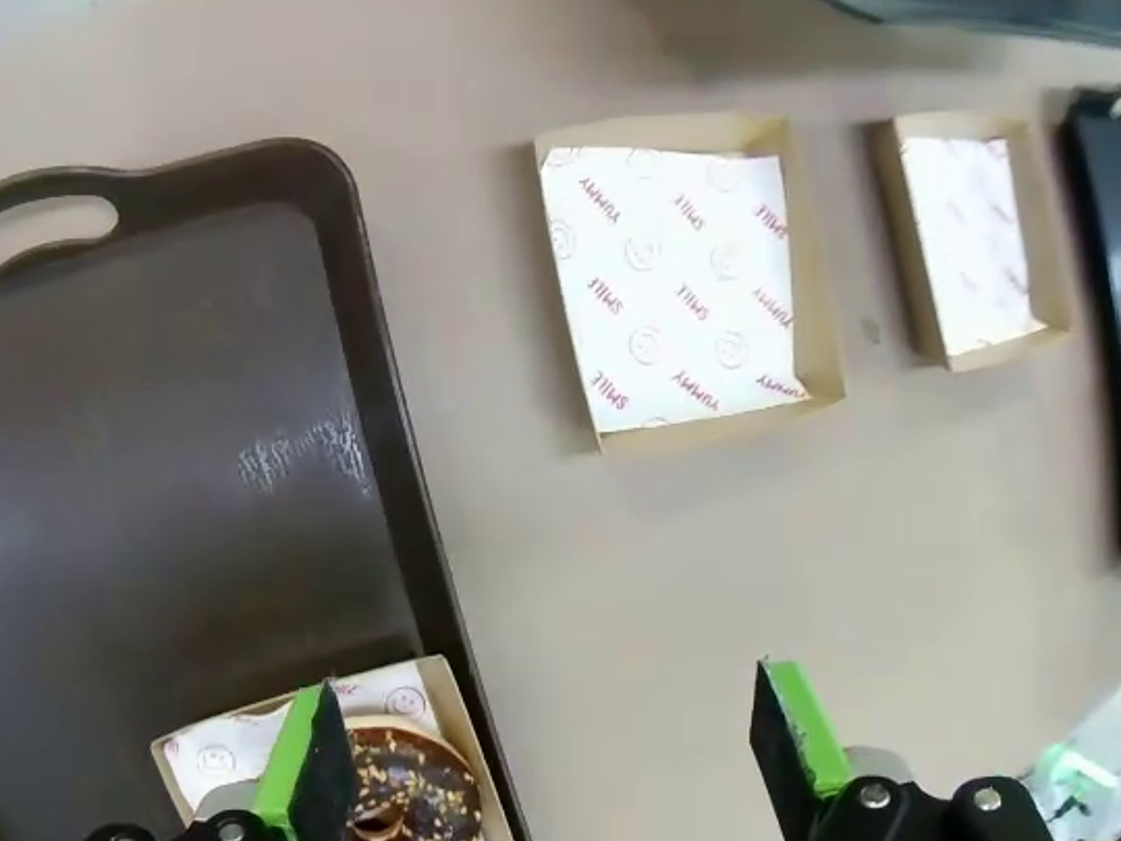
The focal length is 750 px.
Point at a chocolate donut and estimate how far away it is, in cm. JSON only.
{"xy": [412, 833], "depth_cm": 29.2}
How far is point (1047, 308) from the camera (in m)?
0.414
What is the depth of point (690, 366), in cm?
35.4
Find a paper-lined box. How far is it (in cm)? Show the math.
Position in the image: (684, 237)
Edge pixels: (661, 117), (721, 433)
Size in the image = sqrt((721 - 661)^2 + (433 - 117)^2) = 322 px
True size: about 15.1 cm
Depth = focal length * true size / size in the image = 750 * 15.1 / 322 = 35.2 cm
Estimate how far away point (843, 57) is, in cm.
37.9
